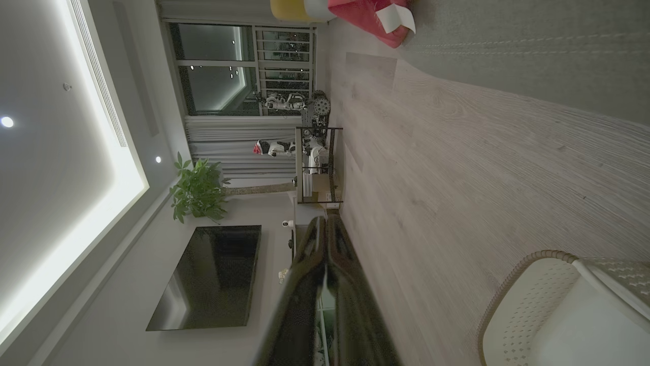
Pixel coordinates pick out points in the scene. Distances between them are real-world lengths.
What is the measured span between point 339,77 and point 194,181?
2.56 meters

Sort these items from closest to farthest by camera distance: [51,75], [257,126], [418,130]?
[418,130], [51,75], [257,126]

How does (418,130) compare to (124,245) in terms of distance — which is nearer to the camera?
(418,130)

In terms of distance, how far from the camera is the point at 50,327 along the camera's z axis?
6.787 ft

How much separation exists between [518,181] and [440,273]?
0.46 m

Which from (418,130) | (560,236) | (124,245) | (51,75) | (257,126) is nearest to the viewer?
(560,236)

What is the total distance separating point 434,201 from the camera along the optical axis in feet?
2.99

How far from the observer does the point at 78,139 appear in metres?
2.68

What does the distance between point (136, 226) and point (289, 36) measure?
10.826ft

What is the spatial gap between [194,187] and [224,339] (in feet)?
7.47

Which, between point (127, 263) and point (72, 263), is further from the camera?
point (127, 263)

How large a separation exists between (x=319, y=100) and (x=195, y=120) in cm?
204.3

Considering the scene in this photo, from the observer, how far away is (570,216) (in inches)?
17.76

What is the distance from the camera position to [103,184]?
3.00 m

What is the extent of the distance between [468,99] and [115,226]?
370.3 cm

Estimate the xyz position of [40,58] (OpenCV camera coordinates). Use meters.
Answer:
(-2.659, -1.169, 2.241)

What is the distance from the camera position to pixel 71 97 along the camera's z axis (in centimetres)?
259.4

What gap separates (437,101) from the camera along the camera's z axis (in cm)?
86.2

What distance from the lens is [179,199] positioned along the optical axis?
11.993 ft

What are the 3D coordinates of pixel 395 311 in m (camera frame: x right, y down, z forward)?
(0.370, 0.665, 1.316)

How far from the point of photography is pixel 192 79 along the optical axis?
3860mm

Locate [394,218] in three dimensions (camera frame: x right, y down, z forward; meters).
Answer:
(0.355, 0.182, 1.292)
